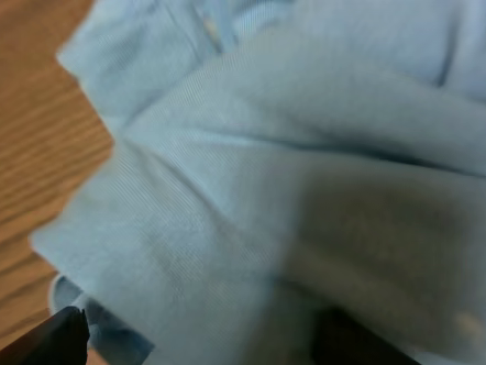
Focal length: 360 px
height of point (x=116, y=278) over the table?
0.021 m.
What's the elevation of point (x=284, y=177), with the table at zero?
0.016 m.
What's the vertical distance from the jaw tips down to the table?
0.032 m.
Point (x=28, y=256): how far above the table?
0.000 m.
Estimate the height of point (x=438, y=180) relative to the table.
0.019 m.
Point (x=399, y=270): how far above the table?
0.022 m.
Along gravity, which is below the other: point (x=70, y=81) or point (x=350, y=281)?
Point (x=70, y=81).
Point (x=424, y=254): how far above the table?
0.022 m.
